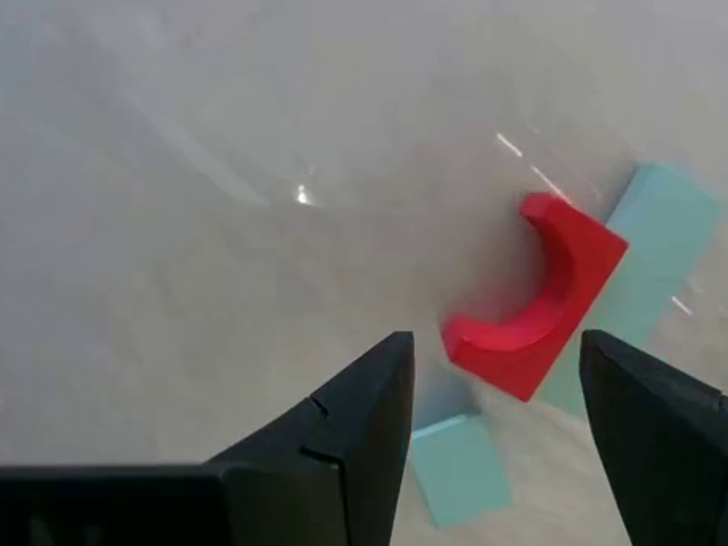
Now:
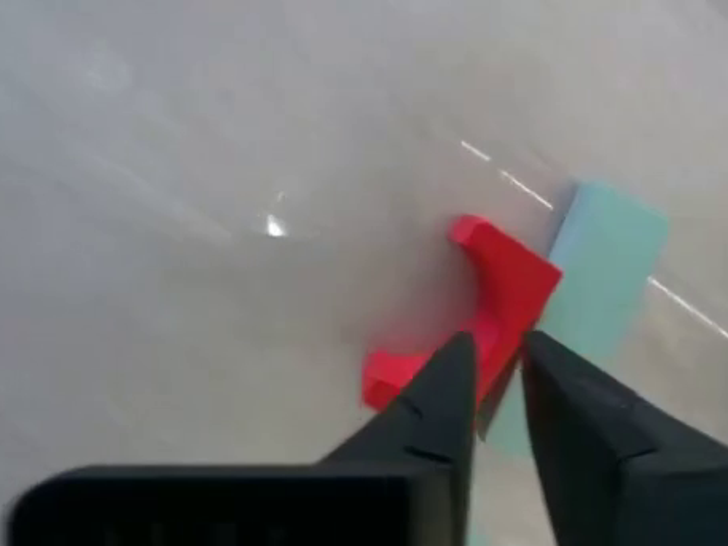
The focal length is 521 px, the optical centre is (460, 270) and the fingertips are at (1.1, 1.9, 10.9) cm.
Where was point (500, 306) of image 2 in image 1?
[571, 280]
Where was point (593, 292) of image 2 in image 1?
[641, 269]
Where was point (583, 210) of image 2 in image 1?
[642, 190]
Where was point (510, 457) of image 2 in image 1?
[560, 415]
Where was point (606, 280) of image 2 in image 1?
[654, 259]
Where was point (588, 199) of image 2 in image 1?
[648, 179]
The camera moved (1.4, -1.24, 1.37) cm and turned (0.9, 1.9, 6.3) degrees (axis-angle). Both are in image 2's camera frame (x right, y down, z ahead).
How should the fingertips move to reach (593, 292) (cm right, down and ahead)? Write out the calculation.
In image 1: (641, 269)
Lens distortion: small
Without the rotation = (641, 269) rotated by (-0.9, -1.9, -6.3) degrees = (621, 258)
Parallax in y = 258 − 292 = -34 px
Pixels from centre = 258 − 270 = -12 px
Depth = (focal length × move down − pixels from centre × move ahead) / parallax = (521 × (-1.24) − (-12) × 1.37) / (-34) = (-646.04 − (-16.44)) / (-34) = -629.6 / (-34) = 18.5 cm
Right of the camera = (x − centre x) × depth / focal length = (593 − 460) × 18.5 / 521 = 4.7 cm
Down from the camera = (y − centre y) × depth / focal length = (292 − 270) × 18.5 / 521 = 0.8 cm
From the fingertips = (right, down, depth) − fingertips = (4.7, 0.8, 18.5) − (1.1, 1.9, 10.9) = (3.6, -1.1, 7.6) cm
Would closing now pinch that exact spot? no
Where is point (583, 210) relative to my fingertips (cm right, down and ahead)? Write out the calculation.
In image 1: (642, 190)
Lens distortion: small
Without the rotation = (642, 190) rotated by (-0.9, -1.9, -6.3) degrees = (613, 181)
Parallax in x = 613 − 583 = 30 px
Pixels from centre = 613 − 460 = 153 px
Depth = (focal length × move right − pixels from centre × move ahead) / parallax = (521 × 1.4 − 153 × 1.37) / 30 = (729.4 − 209.61) / 30 = 519.79 / 30 = 17.3 cm
Right of the camera = (x − centre x) × depth / focal length = (583 − 460) × 17.3 / 521 = 4.1 cm
Down from the camera = (y − centre y) × depth / focal length = (210 − 270) × 17.3 / 521 = -2.0 cm
From the fingertips = (right, down, depth) − fingertips = (4.1, -2.0, 17.3) − (1.1, 1.9, 10.9) = (3.0, -3.9, 6.4) cm
Would closing now pinch that exact spot? no
